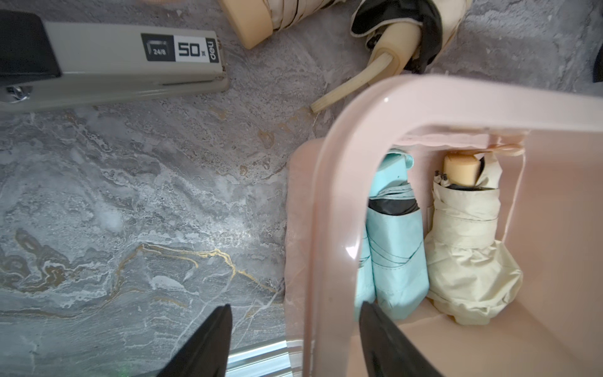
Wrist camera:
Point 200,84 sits 6 in from the camera.
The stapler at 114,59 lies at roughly 4 in from the camera.
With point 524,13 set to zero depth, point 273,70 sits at -2 in.
